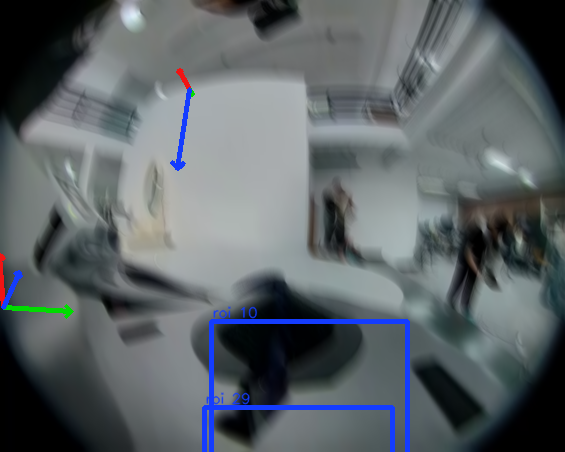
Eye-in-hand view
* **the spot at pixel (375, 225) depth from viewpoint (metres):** 3.12
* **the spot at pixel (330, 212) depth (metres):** 2.84
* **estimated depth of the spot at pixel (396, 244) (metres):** 2.95
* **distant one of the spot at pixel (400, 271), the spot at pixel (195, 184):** spot at pixel (400, 271)
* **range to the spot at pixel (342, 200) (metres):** 2.68
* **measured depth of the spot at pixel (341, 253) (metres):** 2.77
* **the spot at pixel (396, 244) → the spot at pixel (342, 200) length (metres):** 2.13
